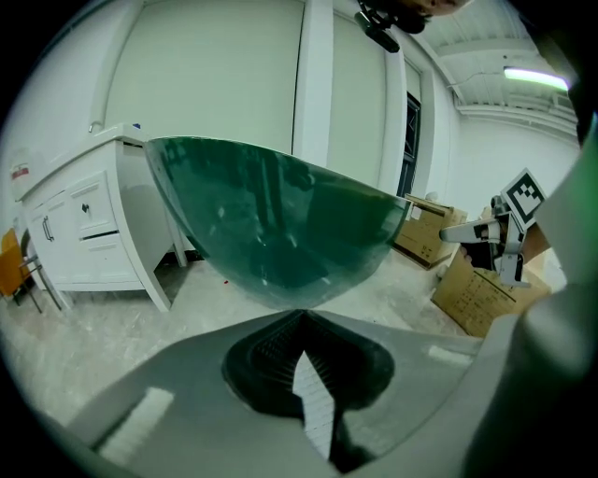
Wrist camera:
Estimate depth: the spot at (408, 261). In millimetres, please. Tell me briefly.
The spot at (408, 261) sits about 1063 mm away.
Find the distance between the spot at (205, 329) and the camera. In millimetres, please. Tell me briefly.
Somewhere near 470 mm.
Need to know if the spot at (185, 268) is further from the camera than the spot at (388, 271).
no
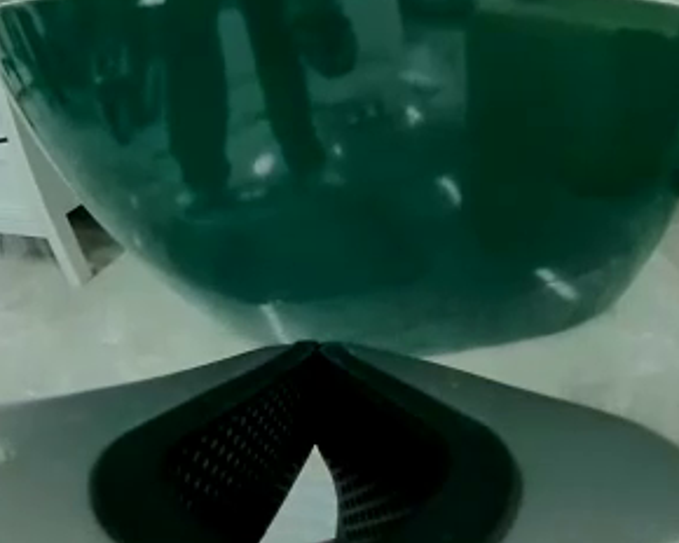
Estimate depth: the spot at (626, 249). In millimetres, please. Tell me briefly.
The spot at (626, 249) sits about 440 mm away.
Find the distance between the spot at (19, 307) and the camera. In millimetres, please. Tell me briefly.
Somewhere near 787 mm.
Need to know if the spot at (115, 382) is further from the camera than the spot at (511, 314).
yes
